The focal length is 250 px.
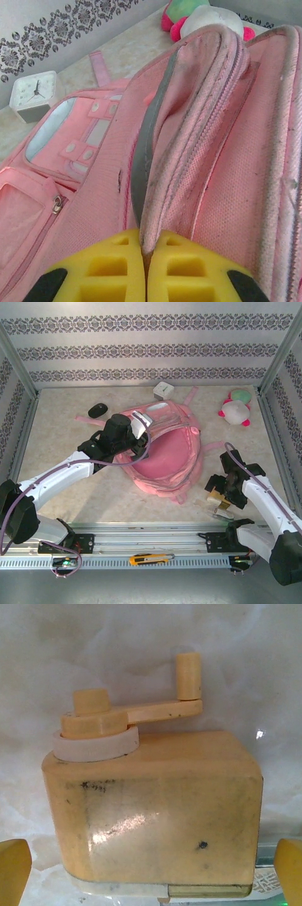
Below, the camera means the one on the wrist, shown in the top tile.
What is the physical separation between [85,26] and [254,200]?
0.558m

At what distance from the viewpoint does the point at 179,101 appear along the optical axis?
0.123 m

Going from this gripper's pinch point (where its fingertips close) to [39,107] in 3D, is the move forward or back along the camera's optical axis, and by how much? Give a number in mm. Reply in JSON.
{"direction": "forward", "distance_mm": 329}

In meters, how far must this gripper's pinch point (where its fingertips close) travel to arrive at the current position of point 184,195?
0.023

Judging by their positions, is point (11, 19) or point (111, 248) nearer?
point (111, 248)

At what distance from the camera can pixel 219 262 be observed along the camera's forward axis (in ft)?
0.222

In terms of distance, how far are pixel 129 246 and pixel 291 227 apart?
51 mm

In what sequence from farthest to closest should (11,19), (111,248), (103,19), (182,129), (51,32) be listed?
1. (103,19)
2. (51,32)
3. (11,19)
4. (182,129)
5. (111,248)

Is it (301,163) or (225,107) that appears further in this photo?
(225,107)

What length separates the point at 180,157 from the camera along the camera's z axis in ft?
0.299

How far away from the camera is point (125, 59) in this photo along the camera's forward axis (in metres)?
0.532

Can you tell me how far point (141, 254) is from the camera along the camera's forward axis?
71 mm

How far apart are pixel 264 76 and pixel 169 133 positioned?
0.049 m

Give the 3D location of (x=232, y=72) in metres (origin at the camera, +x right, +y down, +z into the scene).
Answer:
(0.035, -0.033, 0.105)

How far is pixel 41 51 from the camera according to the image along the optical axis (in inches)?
19.24

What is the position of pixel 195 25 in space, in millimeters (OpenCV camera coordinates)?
(82, -232, 457)

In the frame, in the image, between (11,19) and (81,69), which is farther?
(81,69)

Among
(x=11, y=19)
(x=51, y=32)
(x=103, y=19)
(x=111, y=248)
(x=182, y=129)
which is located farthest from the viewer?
(x=103, y=19)

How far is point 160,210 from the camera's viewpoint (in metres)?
0.084

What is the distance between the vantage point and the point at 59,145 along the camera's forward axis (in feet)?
1.092

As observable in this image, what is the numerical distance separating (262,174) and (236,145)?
17mm

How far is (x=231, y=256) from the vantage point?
0.082 metres

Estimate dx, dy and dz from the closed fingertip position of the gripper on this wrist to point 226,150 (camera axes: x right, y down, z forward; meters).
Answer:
(0.033, -0.035, 0.009)

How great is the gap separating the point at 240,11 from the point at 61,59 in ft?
1.547

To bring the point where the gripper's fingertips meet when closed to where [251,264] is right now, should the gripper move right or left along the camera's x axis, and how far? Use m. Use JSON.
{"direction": "right", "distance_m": 0.033}

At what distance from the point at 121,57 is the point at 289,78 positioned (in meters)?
0.490

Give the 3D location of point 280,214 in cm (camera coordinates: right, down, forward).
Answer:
(4.1, 2.0, 8.0)
